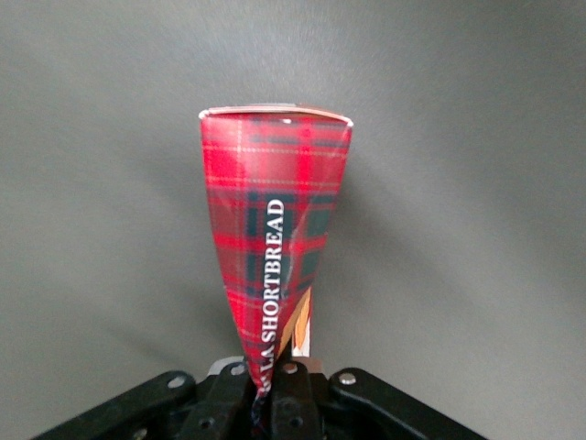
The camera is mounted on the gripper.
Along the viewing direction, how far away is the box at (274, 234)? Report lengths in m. About 0.098 m.
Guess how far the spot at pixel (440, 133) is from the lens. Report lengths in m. About 0.215 m.
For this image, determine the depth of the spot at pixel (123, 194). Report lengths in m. About 0.229 m.
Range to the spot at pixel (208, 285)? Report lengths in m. About 0.247 m.
